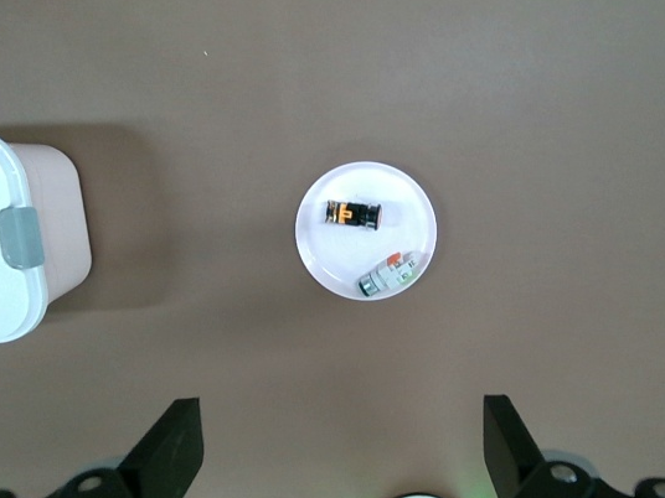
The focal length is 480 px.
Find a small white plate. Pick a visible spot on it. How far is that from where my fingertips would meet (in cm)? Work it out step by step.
Where the fingertips would meet: at (341, 405), depth ≈ 16.4 cm
Small white plate: at (339, 253), depth ≈ 64.7 cm
Forward = object depth − fingertip depth = 64.7 − 16.4 = 48.3 cm
Right of the fingertips ≈ -3.5 cm
Down from the fingertips ≈ -3.0 cm
Straight-line distance = √(forward² + right² + down²) = √(48.3² + (-3.5)² + (-3.0)²) = 48.5 cm
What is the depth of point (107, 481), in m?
0.105
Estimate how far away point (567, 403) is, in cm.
68.5
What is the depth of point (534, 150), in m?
0.617
